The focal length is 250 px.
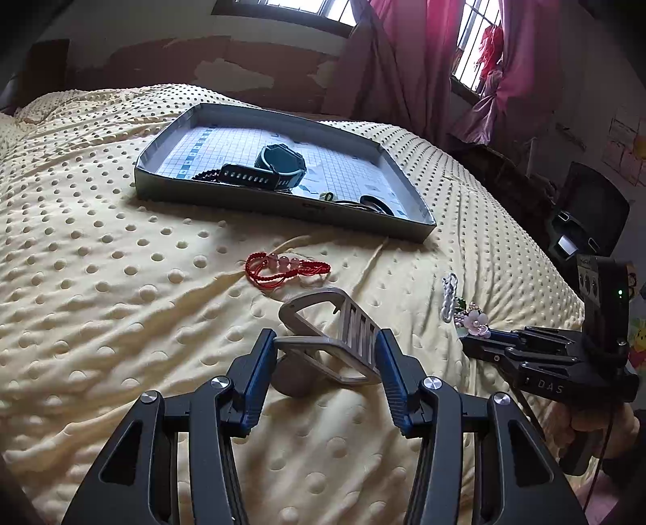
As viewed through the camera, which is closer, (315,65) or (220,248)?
(220,248)

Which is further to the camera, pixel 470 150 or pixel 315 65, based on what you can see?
pixel 470 150

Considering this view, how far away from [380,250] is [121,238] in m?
0.23

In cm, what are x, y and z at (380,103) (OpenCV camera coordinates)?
(26.0, -78.5, 94.1)

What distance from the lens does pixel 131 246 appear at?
0.435 ft

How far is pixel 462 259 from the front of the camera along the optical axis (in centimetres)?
27.4

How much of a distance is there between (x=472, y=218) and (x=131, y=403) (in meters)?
0.47

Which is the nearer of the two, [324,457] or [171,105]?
[324,457]

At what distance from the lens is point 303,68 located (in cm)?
81.7

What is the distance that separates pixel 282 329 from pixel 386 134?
0.53 metres

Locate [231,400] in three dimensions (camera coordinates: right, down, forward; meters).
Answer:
(-0.031, 0.042, 0.070)

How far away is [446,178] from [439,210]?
0.15 meters

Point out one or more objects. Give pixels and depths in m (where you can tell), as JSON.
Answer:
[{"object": "grey tray", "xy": [226, 198], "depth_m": 0.201}, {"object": "dark watch", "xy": [275, 166]}, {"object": "flower", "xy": [475, 321], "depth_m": 0.192}, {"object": "red bracelet", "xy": [287, 269]}]

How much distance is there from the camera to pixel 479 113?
97.8 centimetres

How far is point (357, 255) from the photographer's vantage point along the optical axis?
0.737 feet

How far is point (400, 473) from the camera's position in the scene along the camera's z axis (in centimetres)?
9.3

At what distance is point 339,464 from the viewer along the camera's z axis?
9.1cm

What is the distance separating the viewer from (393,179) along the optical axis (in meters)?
0.38
